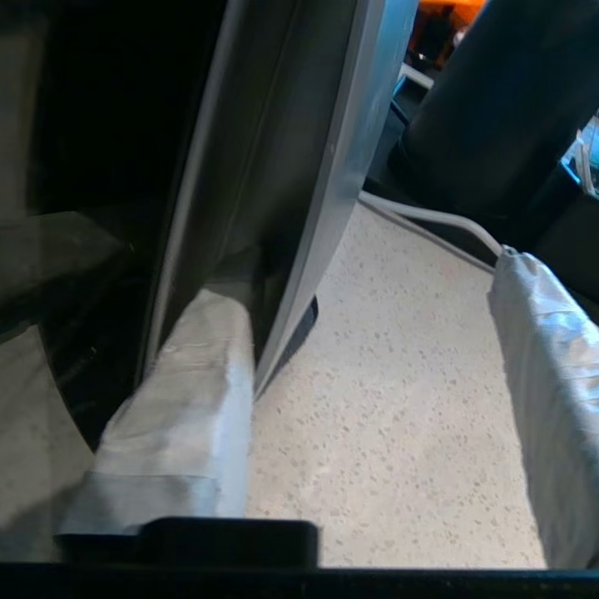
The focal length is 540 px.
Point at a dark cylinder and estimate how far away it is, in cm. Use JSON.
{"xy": [545, 55], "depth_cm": 38.1}
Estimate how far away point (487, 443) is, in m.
0.337
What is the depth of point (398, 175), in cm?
48.9
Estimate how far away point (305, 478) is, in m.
0.274
